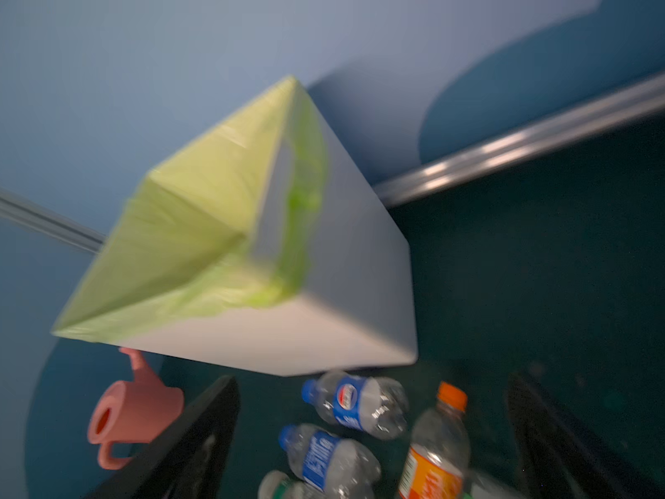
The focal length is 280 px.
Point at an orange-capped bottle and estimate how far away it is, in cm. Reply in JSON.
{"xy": [437, 460], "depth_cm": 28.9}
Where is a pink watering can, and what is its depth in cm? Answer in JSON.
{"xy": [138, 408], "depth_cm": 52.5}
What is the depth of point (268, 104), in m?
0.317
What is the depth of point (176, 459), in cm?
6.9
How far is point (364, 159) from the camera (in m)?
0.480
